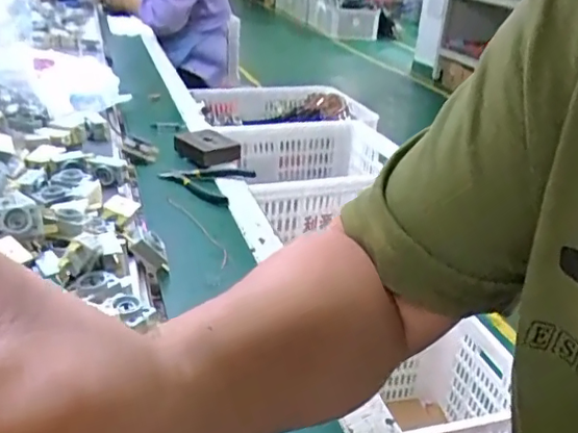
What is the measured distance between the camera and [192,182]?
0.771 metres

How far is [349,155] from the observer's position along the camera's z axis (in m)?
1.573

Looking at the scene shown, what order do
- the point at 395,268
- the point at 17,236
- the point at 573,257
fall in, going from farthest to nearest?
the point at 17,236 → the point at 395,268 → the point at 573,257

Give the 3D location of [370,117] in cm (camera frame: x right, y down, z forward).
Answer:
(22.0, -27.0, 160.0)

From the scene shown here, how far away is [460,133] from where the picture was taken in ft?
0.993

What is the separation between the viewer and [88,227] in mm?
522

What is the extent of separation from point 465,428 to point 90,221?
766mm

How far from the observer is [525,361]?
29.9cm

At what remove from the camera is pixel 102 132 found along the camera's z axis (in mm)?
782

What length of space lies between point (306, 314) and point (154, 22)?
6.628 feet

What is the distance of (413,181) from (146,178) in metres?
0.522

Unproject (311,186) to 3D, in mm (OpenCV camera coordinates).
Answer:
(45, -59, 1168)

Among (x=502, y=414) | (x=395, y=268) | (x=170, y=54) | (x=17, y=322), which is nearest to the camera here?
(x=17, y=322)

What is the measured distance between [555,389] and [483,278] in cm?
6.3

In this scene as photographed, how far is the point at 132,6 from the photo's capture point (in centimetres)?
215.1

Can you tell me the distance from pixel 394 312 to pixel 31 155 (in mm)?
499

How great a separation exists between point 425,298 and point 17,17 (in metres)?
0.717

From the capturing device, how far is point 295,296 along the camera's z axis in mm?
258

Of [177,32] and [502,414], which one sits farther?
[177,32]

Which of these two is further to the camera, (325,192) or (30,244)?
(325,192)

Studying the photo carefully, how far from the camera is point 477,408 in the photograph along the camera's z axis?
3.290 ft

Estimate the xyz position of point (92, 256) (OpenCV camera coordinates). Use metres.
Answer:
(-0.156, 0.032, 0.468)
